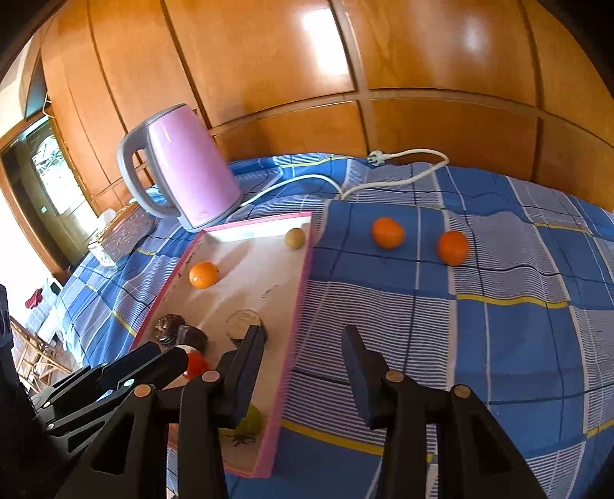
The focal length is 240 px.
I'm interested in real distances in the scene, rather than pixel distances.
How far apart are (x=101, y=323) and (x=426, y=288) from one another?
52.9cm

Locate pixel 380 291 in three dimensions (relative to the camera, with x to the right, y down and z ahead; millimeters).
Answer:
(81, 24, 233)

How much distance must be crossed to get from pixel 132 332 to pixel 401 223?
404 mm

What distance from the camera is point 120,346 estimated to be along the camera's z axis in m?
0.257

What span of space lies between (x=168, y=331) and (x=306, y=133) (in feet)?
1.480

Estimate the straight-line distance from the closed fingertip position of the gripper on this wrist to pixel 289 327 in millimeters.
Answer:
62

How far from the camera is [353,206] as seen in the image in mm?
319

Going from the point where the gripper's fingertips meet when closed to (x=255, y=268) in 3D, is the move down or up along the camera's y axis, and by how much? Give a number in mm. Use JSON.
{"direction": "up", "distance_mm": 37}

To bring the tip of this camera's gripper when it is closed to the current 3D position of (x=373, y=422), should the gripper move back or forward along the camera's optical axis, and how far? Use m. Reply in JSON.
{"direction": "back", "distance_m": 0.065}

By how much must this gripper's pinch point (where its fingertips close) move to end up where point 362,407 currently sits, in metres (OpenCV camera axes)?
(0.021, 0.014, -0.057)

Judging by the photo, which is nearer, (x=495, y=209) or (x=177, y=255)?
(x=495, y=209)

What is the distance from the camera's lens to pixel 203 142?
349 millimetres

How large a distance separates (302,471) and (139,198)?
425 millimetres

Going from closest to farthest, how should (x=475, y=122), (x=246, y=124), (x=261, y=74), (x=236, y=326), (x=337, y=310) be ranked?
(x=236, y=326) → (x=337, y=310) → (x=475, y=122) → (x=261, y=74) → (x=246, y=124)

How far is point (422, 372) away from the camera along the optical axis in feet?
0.529

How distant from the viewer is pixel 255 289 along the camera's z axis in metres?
0.271

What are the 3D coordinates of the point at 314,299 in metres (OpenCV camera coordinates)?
(0.014, 0.033, 0.247)

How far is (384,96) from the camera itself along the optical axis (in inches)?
13.36

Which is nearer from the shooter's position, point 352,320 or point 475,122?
point 352,320

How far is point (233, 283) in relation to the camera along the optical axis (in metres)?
0.288

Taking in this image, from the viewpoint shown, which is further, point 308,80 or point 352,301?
point 308,80

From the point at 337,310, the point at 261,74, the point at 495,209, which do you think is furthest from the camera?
the point at 261,74

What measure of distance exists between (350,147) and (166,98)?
1.729 feet

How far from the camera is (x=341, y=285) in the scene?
0.250m

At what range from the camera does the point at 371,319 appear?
0.692 feet

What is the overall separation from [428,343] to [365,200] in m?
0.247

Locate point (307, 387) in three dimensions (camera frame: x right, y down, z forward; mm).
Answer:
(5, 99, 178)
